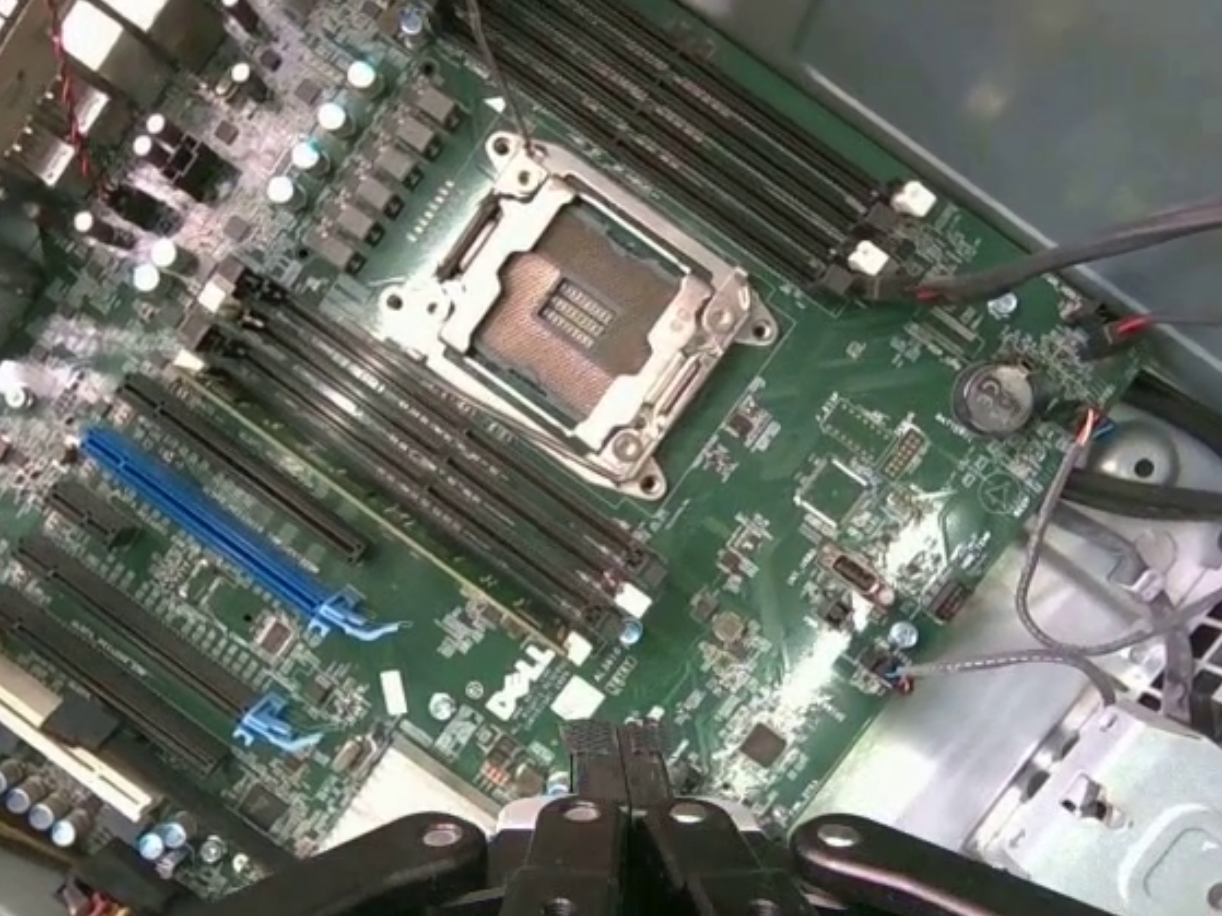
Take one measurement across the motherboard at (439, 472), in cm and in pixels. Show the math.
Physical size: about 30.6 cm
Opposite edges: (162, 875), (732, 47)
Apparent size = sqrt((732 - 162)^2 + (875 - 47)^2) = 1005 px
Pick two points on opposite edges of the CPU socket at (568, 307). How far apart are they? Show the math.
Physical size: about 8.4 cm
Opposite edges: (459, 232), (693, 394)
Apparent size = sqrt((693 - 459)^2 + (394 - 232)^2) = 285 px
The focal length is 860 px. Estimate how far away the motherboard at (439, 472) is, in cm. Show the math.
Distance from the camera = focal length * physical size / apparent size = 860 * 30.6 / 1005 = 26.2 cm
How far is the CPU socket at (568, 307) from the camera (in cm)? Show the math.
Distance from the camera = focal length * physical size / apparent size = 860 * 8.4 / 285 = 25.3 cm
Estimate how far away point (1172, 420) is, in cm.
26.4
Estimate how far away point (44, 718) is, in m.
0.26
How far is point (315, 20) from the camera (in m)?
0.26
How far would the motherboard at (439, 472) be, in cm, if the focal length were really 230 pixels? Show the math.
Distance from the camera = focal length * physical size / apparent size = 230 * 30.6 / 1005 = 7.0 cm
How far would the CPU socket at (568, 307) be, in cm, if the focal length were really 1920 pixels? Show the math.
Distance from the camera = focal length * physical size / apparent size = 1920 * 8.4 / 285 = 56.6 cm
